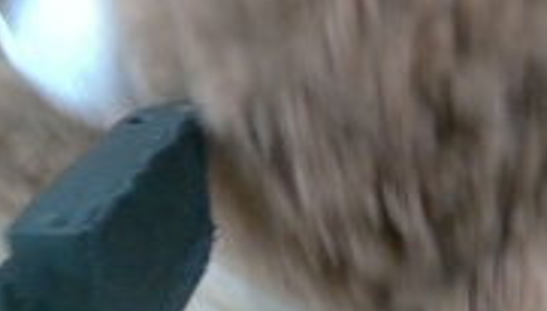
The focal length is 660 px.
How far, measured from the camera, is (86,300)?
6.7cm

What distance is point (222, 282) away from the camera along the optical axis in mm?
180

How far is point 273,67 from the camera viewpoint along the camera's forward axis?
0.255 feet

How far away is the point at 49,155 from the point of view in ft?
0.595

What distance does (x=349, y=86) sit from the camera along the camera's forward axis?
74mm

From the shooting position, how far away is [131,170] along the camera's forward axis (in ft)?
0.247

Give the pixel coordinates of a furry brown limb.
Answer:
(430, 110)
